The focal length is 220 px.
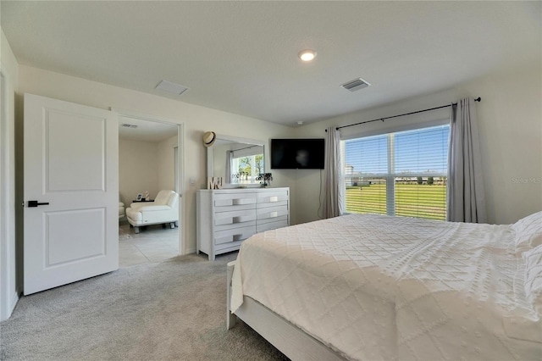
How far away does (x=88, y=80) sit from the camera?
8.59 ft

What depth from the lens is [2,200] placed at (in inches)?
69.8

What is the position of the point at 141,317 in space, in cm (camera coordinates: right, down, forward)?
(-105, 110, 181)

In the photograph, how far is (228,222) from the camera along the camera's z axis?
3297 mm

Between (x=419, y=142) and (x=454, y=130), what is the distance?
0.48 m

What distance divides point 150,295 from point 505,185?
3992 millimetres

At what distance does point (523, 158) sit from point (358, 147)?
2.00m

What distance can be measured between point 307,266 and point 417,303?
0.50 meters

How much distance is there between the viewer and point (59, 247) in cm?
235

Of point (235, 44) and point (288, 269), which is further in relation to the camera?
point (235, 44)

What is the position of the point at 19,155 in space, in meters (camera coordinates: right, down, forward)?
(-2.53, -0.25, 2.25)

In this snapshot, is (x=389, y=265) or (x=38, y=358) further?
(x=38, y=358)

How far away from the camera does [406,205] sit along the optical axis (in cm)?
344

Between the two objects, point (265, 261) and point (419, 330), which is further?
point (265, 261)

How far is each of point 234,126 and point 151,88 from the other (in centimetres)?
145

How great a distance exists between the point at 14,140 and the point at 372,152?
14.9 feet

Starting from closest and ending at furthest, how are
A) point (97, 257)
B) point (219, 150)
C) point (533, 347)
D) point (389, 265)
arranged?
1. point (533, 347)
2. point (389, 265)
3. point (97, 257)
4. point (219, 150)

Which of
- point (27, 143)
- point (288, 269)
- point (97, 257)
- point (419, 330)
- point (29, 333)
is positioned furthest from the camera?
point (97, 257)

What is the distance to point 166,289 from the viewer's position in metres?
2.29

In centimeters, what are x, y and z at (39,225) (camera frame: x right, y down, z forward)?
(-230, 45, 222)

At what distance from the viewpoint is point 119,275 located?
2625 millimetres

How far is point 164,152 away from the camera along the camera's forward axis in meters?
6.70

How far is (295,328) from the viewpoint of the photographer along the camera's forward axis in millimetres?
1210
